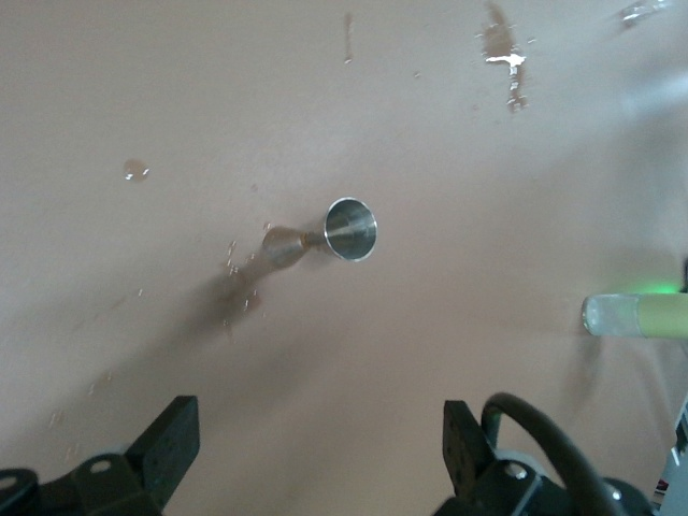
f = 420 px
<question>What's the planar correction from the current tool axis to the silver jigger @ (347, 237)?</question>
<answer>0.010 m to the right and 0.068 m up</answer>
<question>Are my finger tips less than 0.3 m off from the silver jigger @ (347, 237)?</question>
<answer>Yes</answer>
